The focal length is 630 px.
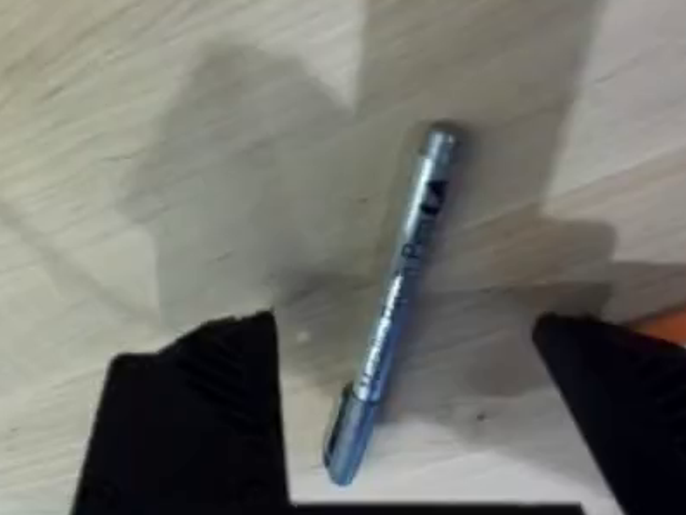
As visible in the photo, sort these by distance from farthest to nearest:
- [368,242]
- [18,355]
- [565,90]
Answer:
[18,355] > [368,242] > [565,90]

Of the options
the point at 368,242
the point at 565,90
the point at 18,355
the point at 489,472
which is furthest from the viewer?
the point at 489,472

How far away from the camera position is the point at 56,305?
0.214 meters

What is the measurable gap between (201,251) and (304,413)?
0.253ft

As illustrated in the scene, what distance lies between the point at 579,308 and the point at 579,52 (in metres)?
0.081

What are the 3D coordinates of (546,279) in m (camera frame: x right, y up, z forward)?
(0.063, -0.007, 0.208)

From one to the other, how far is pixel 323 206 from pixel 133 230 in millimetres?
63

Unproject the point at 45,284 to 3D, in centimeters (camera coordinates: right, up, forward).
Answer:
(-10.4, -0.9, 21.0)

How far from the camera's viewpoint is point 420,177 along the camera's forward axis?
185 millimetres

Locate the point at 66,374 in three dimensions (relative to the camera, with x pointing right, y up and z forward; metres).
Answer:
(-0.106, -0.045, 0.229)

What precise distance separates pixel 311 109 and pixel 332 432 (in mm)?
121

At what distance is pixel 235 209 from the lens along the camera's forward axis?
196 mm

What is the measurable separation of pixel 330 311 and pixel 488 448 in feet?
0.279

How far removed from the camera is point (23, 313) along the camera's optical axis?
0.708 ft

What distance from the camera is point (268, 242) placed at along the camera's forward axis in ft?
0.660

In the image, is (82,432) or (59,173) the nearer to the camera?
(59,173)

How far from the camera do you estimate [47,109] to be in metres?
0.180

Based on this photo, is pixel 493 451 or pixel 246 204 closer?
pixel 246 204

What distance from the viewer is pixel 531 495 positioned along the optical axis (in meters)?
0.256

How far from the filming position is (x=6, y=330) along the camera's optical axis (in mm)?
220

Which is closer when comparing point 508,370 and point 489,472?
point 508,370

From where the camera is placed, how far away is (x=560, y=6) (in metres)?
0.169

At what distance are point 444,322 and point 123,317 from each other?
112mm
